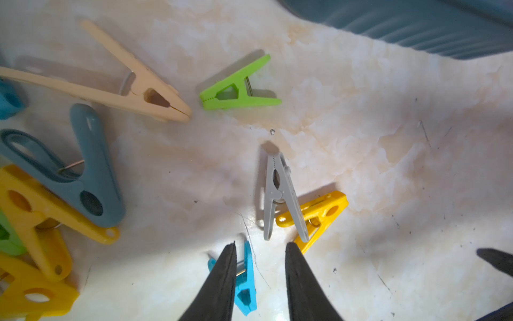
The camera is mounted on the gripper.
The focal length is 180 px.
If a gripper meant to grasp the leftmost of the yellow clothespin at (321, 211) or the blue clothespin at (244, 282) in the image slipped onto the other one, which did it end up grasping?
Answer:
the yellow clothespin
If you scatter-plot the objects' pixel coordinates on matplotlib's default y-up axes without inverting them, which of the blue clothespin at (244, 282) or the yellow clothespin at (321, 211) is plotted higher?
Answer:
the blue clothespin
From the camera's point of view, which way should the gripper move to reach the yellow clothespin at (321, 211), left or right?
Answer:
right
